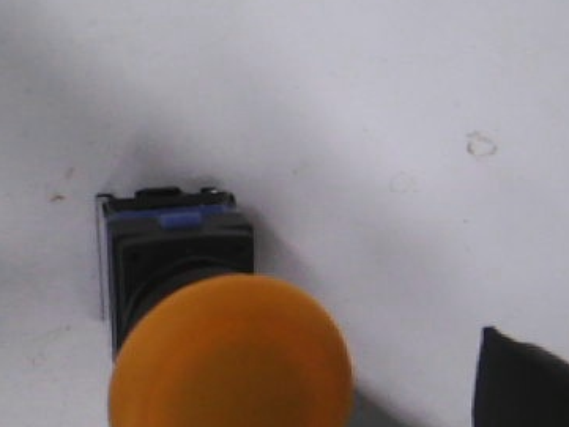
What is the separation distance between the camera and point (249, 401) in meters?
0.116

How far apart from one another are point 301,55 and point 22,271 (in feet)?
0.274

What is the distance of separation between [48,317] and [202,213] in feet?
0.168

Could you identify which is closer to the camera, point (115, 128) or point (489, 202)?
point (115, 128)

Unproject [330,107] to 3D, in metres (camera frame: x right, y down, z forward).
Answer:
(0.011, -0.026, 0.191)

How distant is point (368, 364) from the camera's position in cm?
21.2

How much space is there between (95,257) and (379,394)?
0.088 m

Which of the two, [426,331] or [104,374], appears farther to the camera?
[426,331]

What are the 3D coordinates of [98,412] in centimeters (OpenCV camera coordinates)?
(-4.7, 5.0, 19.2)

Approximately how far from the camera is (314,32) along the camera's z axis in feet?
0.608

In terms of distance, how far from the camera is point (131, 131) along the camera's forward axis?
6.99 inches

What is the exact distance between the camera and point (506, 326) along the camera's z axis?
22.3 cm

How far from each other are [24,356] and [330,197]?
0.085 metres

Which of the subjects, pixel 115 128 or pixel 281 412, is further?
pixel 115 128

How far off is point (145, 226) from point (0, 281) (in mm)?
47

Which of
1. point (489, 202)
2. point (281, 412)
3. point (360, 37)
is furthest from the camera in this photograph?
point (489, 202)

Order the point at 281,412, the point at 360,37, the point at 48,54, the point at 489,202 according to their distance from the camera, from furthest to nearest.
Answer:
the point at 489,202, the point at 360,37, the point at 48,54, the point at 281,412

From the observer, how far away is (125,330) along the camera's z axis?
150 mm

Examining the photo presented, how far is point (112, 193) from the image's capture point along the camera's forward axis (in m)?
0.180

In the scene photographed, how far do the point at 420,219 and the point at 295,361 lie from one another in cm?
9.7

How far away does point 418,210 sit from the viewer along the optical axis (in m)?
0.206

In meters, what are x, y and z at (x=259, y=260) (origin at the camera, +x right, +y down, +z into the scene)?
(-0.006, 0.012, 0.195)

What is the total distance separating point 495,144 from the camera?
8.17 inches
